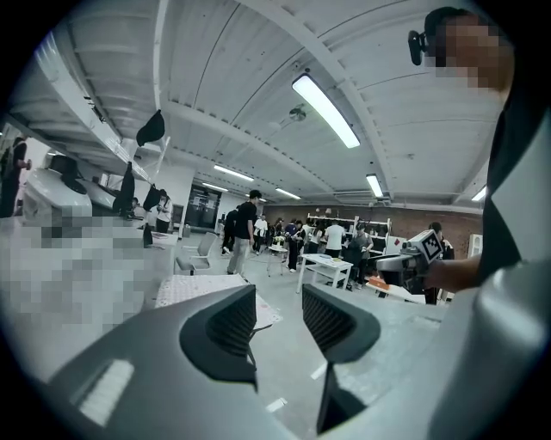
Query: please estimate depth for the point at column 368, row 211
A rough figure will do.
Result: About 145 inches
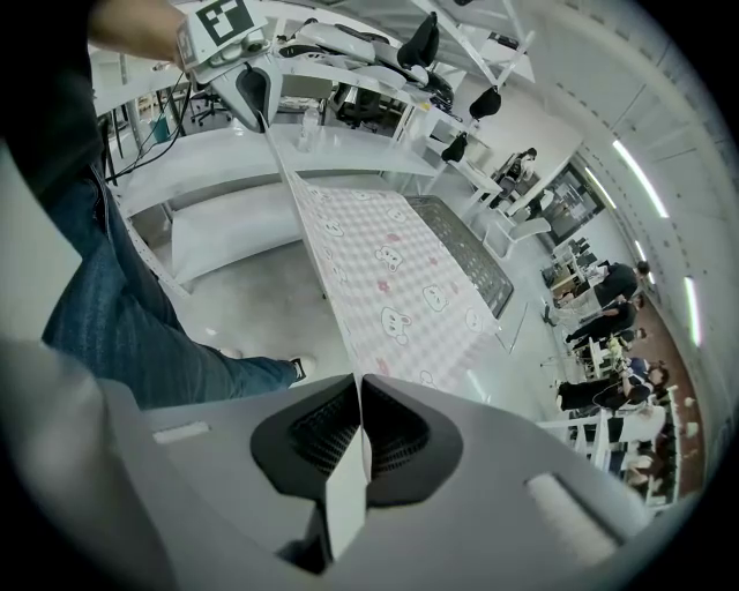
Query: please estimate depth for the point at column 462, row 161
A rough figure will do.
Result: About 51 inches
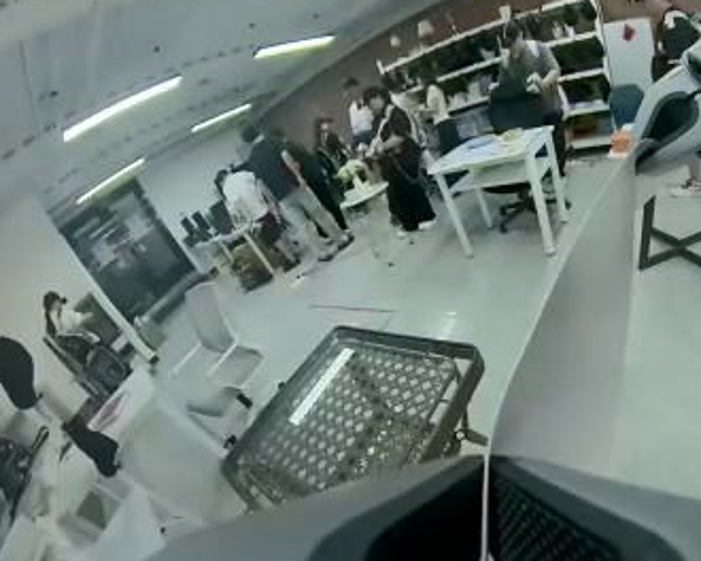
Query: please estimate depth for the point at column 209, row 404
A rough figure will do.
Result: About 70 inches
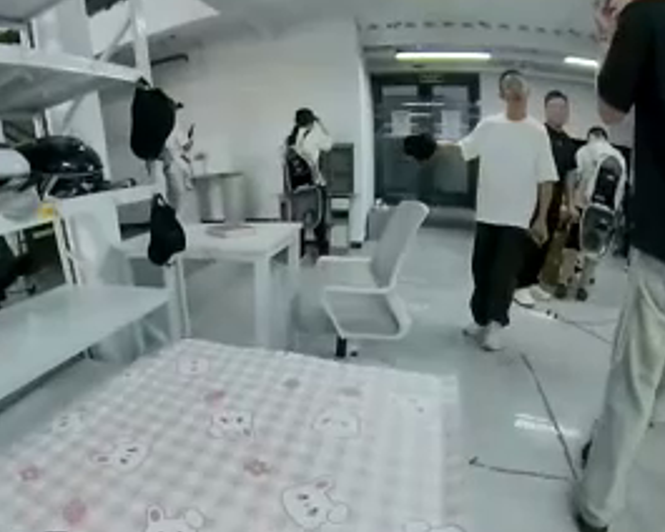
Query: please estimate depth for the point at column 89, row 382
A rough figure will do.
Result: About 54 inches
